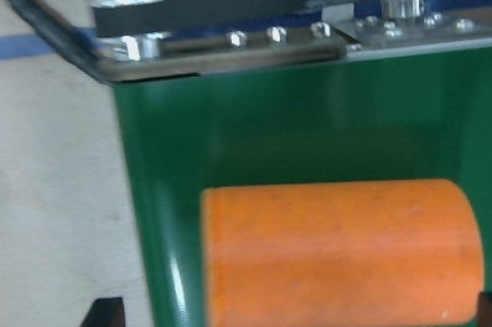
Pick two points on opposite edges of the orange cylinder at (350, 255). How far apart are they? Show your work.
Real size ≈ 9.3 cm
Opposite edges: (204, 264), (481, 248)
Apparent size = sqrt((481 - 204)^2 + (264 - 248)^2) = 277 px
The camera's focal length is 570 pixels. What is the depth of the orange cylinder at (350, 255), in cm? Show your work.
Depth = focal length * real size / apparent size = 570 * 9.3 / 277 = 19.1 cm
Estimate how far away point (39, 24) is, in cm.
26.0
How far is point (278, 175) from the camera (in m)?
0.213
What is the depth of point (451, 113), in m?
0.210
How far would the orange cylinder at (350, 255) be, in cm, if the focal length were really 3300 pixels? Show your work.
Depth = focal length * real size / apparent size = 3300 * 9.3 / 277 = 110.8 cm
